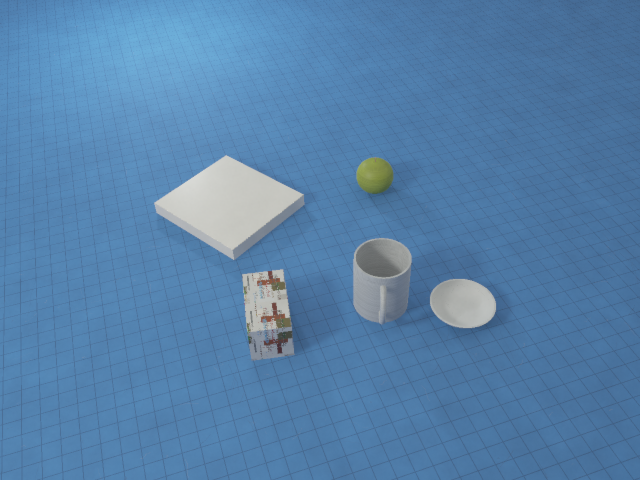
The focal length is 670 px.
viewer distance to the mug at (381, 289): 101.0 cm
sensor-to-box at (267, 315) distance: 100.3 cm
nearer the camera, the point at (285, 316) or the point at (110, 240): the point at (285, 316)
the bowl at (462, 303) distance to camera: 109.7 cm
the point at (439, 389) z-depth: 98.2 cm
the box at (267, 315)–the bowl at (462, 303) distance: 32.8 cm
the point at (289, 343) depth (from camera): 101.4 cm
